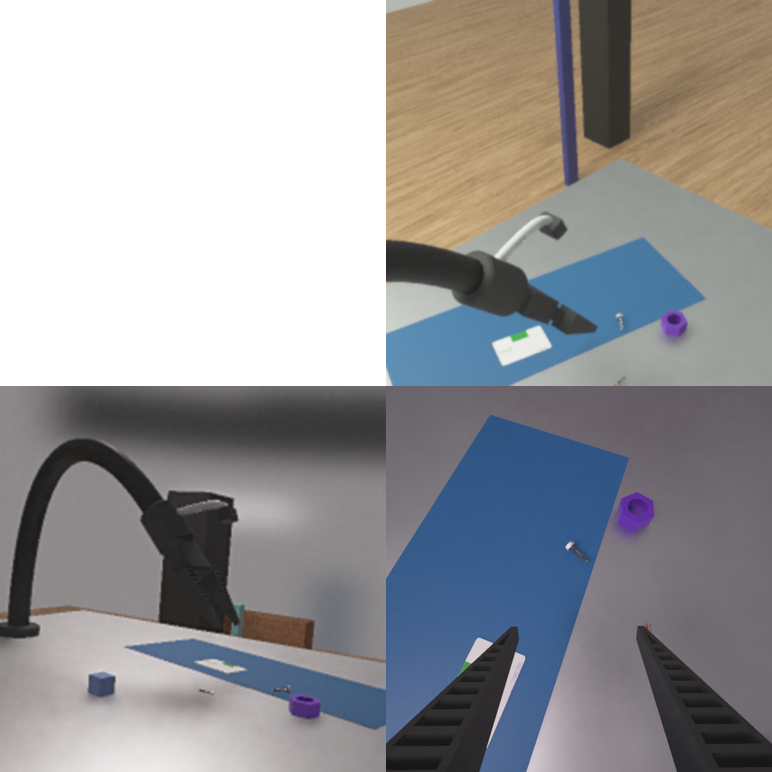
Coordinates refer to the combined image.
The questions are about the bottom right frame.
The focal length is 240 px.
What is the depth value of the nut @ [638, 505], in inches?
12.0 in.
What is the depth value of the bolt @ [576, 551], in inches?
10.9 in.
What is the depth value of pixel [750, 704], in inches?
9.7 in.
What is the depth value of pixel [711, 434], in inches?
14.4 in.
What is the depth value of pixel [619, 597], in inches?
10.7 in.
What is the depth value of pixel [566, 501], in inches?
12.1 in.
